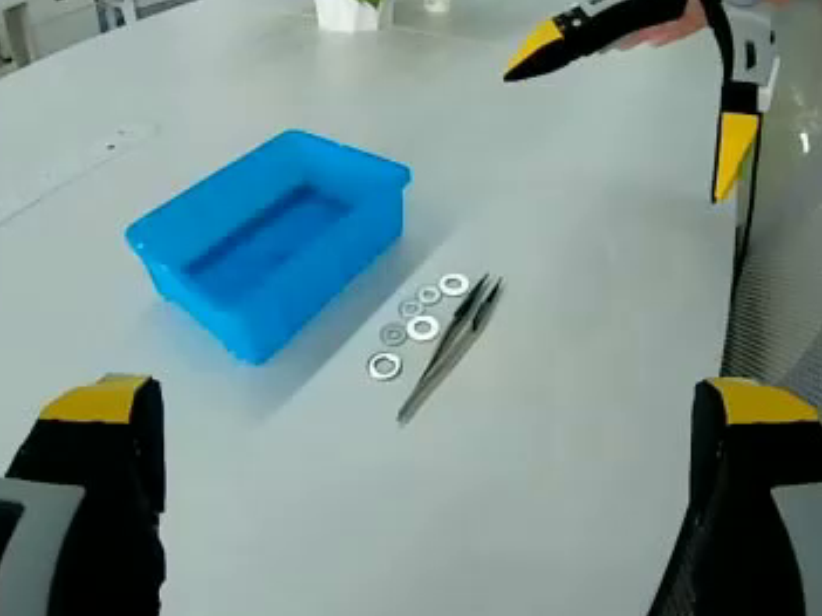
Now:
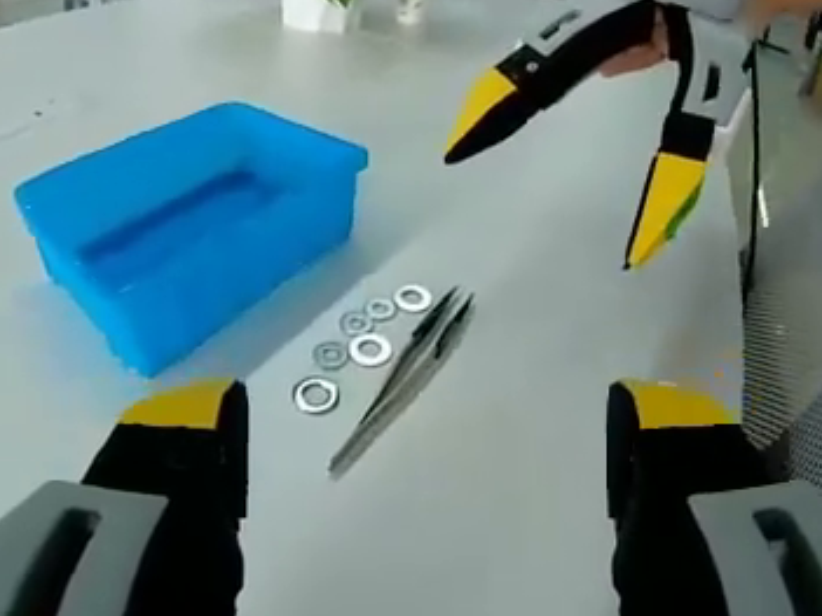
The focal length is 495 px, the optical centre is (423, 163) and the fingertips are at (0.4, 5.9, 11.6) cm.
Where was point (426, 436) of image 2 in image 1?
[467, 391]
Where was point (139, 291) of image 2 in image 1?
[251, 306]
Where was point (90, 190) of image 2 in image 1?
[187, 222]
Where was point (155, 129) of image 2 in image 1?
[232, 164]
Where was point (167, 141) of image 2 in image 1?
[243, 172]
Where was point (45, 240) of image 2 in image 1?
[158, 268]
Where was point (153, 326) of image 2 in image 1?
[261, 328]
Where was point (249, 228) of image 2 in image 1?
[324, 241]
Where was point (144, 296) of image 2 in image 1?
[254, 308]
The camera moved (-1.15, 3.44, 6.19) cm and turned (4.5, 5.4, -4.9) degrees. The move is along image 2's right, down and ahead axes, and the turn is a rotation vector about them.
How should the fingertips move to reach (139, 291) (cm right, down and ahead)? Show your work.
In image 1: (251, 306)
Lens distortion: too large to triangulate
Depth ≈ 15.6 cm
Right of the camera ≈ -10.4 cm
Down from the camera ≈ 4.7 cm
Offset = (right, down, depth) − fingertips = (-10.4, 4.7, 15.6) − (0.4, 5.9, 11.6) = (-10.8, -1.2, 4.0) cm
Between the fingers? no
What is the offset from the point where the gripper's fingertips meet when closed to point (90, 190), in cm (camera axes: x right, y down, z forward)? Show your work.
In image 1: (187, 222)
Lens distortion: significant, but it mostly cancels in the depth
Corrected for the turn = (187, 222) rotated by (-4.5, -5.4, 4.9) degrees = (117, 242)
Disparity in y = 242 − 190 = 52 px
Pixels from centre = 242 − 163 = 79 px
Depth = (focal length × move down − pixels from centre × move ahead) / disparity = (495 × 3.44 − 79 × 6.19) / 52 = (1702.8 − 489.01) / 52 = 1213.79 / 52 = 23.3 cm
Right of the camera ≈ -18.8 cm
Down from the camera ≈ 1.5 cm
Offset = (right, down, depth) − fingertips = (-18.8, 1.5, 23.3) − (0.4, 5.9, 11.6) = (-19.2, -4.4, 11.7) cm
Between the fingers? no
